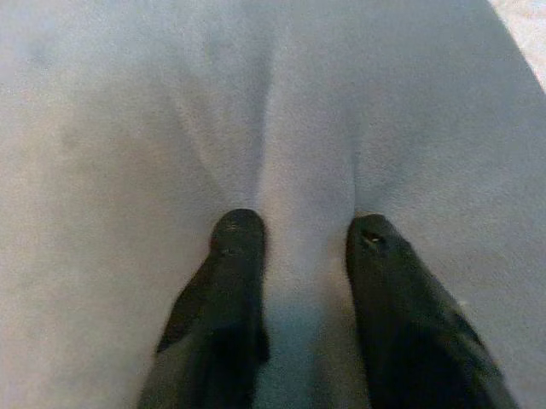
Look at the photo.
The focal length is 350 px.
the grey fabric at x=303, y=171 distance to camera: 0.098 m
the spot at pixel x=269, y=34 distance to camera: 0.109 m
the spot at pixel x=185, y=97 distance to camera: 0.104 m
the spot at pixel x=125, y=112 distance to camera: 0.103 m
